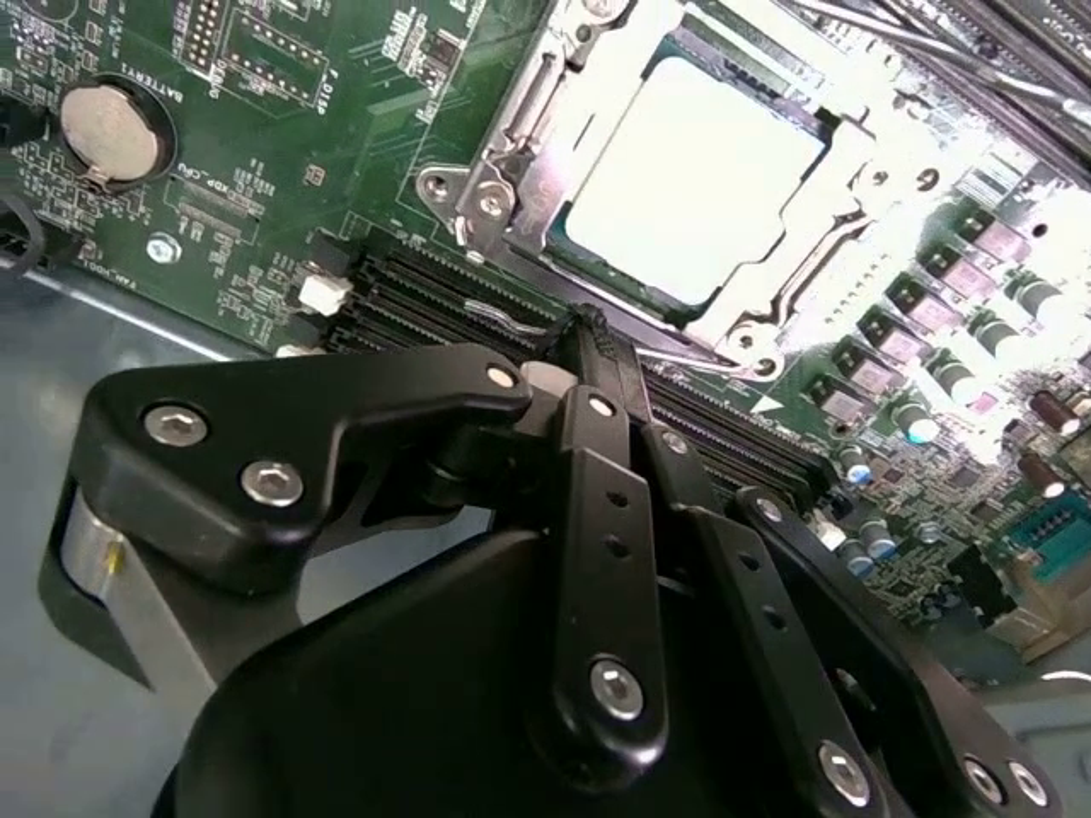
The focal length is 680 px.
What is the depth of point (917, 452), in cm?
19.4
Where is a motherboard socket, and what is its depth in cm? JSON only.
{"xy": [513, 162], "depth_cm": 14.9}
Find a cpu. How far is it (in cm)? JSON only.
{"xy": [699, 179], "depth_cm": 14.5}
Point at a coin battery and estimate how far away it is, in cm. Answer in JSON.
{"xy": [118, 130], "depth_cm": 14.4}
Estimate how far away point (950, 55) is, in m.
0.136
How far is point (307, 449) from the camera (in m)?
0.080
